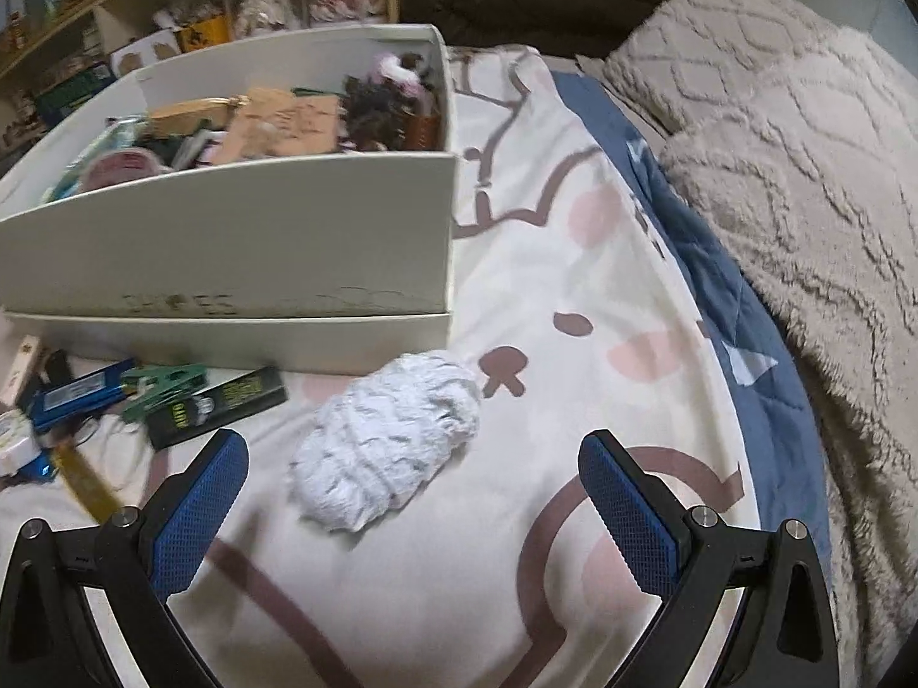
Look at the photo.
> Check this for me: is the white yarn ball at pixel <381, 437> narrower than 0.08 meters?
Yes.
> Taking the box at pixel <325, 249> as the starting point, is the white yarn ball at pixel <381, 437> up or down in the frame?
Down.
